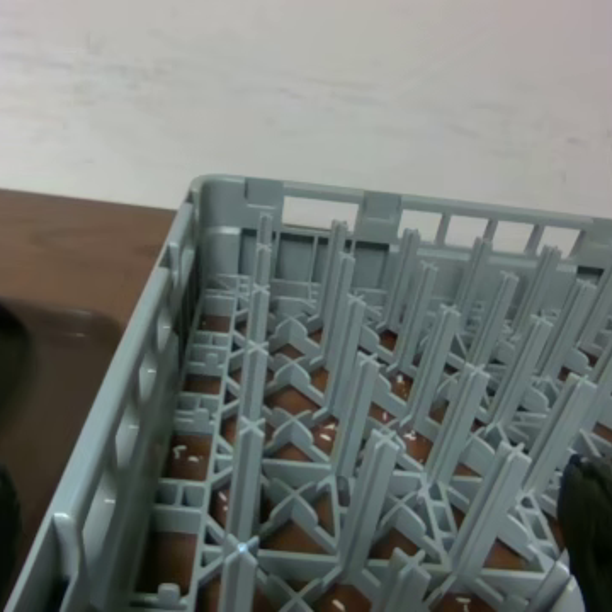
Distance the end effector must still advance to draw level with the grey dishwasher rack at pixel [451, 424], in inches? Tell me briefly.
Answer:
Approximately 6.7 in.
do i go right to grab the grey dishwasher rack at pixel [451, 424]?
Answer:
yes
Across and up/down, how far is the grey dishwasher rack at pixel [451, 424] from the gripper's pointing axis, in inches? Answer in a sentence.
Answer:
Move 3.7 in to the right and 4.3 in down.
